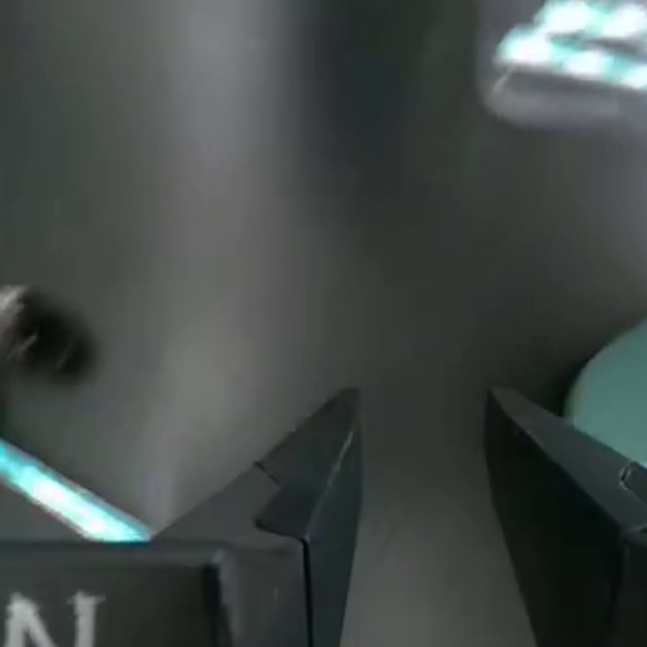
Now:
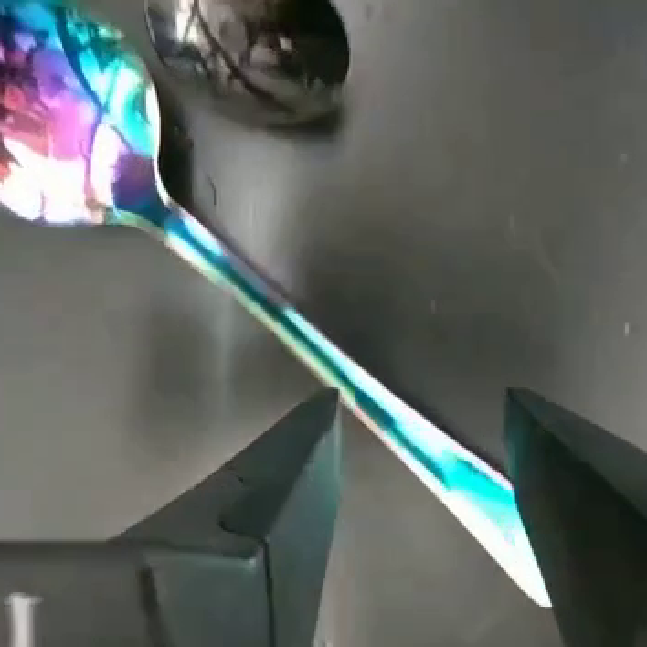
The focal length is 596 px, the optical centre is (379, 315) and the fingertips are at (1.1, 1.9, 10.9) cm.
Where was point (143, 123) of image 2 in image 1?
out of view
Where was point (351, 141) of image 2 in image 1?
[103, 375]
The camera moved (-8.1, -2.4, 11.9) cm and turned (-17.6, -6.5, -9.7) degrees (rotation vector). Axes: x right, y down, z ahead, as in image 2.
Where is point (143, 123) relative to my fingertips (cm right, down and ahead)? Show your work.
Match in image 1: out of view, so can't triangulate
Depth ≈ 11.9 cm
Right of the camera = (x - centre x) × depth / focal length = (143 - 379) × 11.9 / 596 = -4.7 cm
Down from the camera = (y - centre y) × depth / focal length = (123 - 315) × 11.9 / 596 = -3.8 cm
Offset = (right, down, depth) - fingertips = (-4.7, -3.8, 11.9) - (1.1, 1.9, 10.9) = (-5.8, -5.7, 1.0) cm
Between the fingers? no
